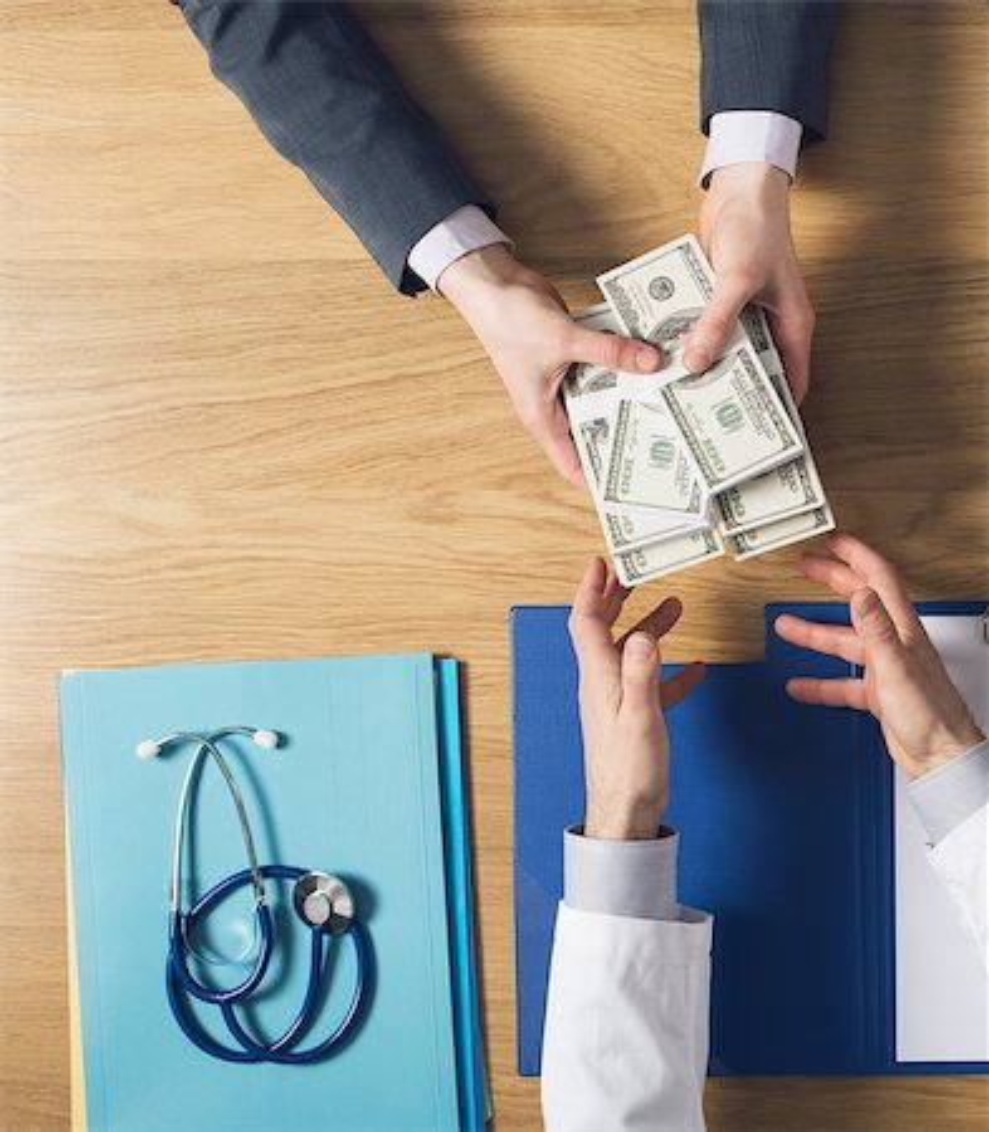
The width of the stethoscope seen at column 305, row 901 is 0.12 meters.
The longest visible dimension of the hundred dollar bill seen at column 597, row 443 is 0.15 meters.
